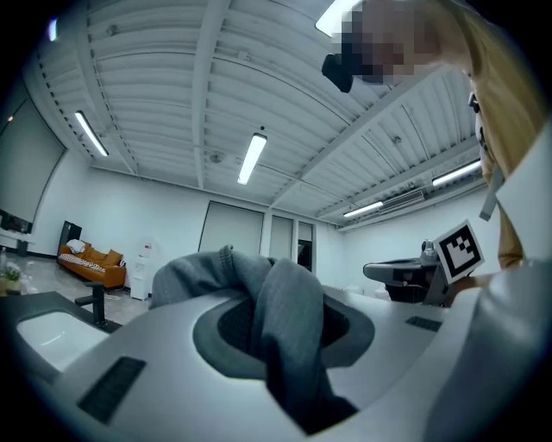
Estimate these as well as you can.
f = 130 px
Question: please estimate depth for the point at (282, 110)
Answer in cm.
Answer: About 135 centimeters from the camera.

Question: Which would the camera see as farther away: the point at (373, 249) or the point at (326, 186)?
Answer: The point at (373, 249) is deeper.

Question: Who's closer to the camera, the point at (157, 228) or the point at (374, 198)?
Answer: The point at (157, 228), it seems.

